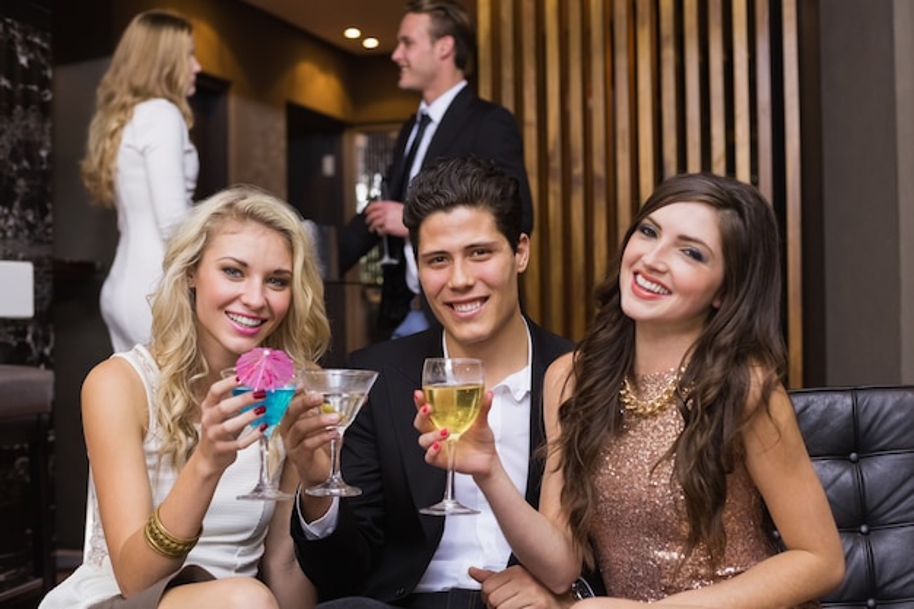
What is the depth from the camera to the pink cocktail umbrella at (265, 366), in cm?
181.7
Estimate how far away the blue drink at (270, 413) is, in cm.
183.5
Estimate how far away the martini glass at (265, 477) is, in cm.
185.2
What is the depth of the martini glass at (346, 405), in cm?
194.5
